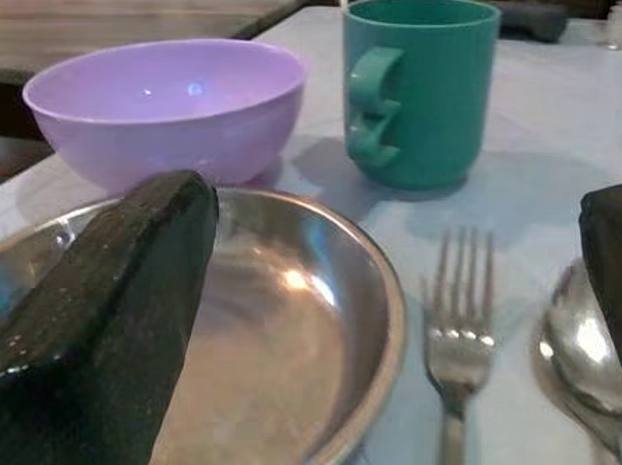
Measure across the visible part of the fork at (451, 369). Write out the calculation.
Actual size ≈ 2.1 cm
Opposite edges: (427, 370), (489, 369)
Apparent size = sqrt((489 - 427)^2 + (370 - 369)^2) = 62 px
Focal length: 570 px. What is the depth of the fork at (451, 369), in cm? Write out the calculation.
Distance from the camera = focal length * actual size / apparent size = 570 * 2.1 / 62 = 19.3 cm
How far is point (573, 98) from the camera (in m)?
0.439
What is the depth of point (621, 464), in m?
0.163
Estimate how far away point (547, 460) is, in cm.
16.4
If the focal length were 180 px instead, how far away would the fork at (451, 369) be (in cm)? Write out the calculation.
Distance from the camera = focal length * actual size / apparent size = 180 * 2.1 / 62 = 6.1 cm
